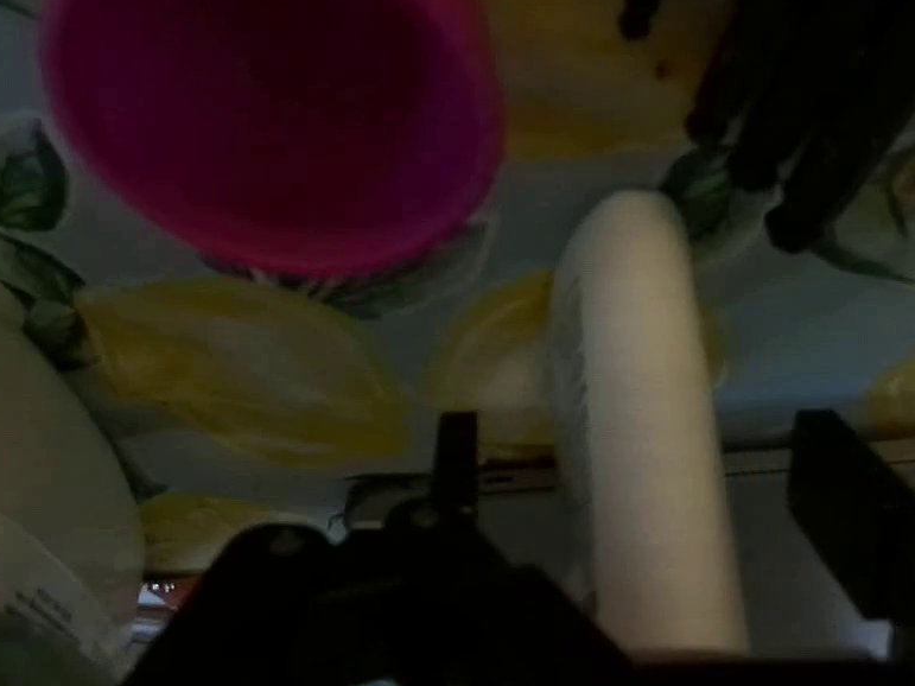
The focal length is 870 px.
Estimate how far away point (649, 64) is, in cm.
14.3
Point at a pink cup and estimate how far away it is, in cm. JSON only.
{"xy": [269, 67], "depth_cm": 12.8}
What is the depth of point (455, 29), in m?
0.111
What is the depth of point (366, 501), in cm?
26.4
